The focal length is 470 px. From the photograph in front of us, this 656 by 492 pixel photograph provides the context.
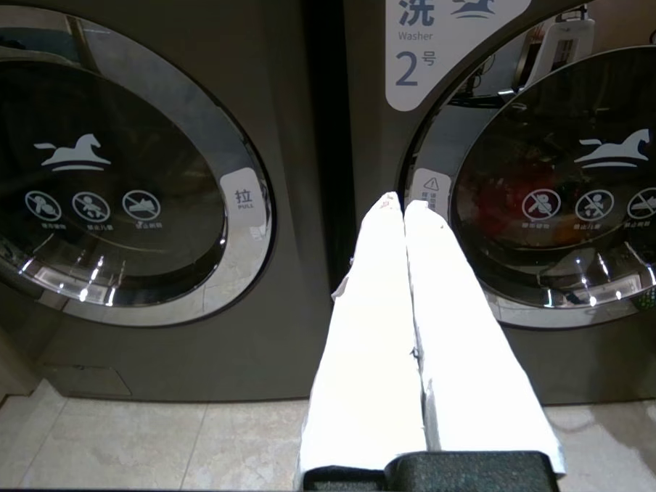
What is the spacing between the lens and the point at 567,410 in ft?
3.368

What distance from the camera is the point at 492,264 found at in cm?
77.0

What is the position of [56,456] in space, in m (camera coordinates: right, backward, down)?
(-0.606, -1.100, 0.470)

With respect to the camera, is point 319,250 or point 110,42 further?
point 319,250

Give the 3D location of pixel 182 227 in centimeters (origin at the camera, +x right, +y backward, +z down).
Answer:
(-23.3, -77.6, -3.0)

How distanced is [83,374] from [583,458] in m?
1.084

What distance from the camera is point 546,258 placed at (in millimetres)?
758

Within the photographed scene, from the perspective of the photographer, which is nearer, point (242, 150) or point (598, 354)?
point (242, 150)

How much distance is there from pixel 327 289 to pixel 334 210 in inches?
5.88

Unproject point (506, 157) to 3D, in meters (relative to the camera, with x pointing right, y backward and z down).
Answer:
(0.240, -0.635, -0.121)

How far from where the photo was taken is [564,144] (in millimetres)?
615

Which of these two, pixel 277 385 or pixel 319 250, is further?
pixel 277 385

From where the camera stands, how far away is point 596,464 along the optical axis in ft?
3.060

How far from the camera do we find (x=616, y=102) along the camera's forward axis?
1.872ft

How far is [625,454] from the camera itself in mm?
941

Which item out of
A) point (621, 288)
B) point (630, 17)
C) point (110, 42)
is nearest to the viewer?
point (630, 17)

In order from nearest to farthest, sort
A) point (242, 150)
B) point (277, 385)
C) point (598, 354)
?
point (242, 150) < point (598, 354) < point (277, 385)

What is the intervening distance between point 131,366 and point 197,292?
0.323 metres

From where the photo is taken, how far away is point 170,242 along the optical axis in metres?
0.799

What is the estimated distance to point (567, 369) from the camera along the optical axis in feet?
3.058

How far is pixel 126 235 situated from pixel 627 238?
0.794 m

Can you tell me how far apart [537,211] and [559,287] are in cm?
17.7

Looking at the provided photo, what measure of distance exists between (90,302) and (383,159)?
0.596 meters
